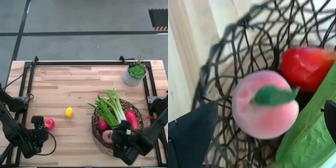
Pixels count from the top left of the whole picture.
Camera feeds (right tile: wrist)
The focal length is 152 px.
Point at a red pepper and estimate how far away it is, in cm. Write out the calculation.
Position in the image: (309, 67)
Opposite edges: (304, 91), (311, 47)
Size in the image = sqrt((311 - 304)^2 + (91 - 47)^2) = 45 px
Physical size ≈ 6.1 cm
Distance = focal length * physical size / size in the image = 152 * 6.1 / 45 = 20.6 cm
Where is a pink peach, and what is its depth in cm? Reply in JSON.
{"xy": [265, 109], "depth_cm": 15.2}
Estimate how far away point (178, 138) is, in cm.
6.1
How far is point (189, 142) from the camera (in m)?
0.07
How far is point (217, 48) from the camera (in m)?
0.26
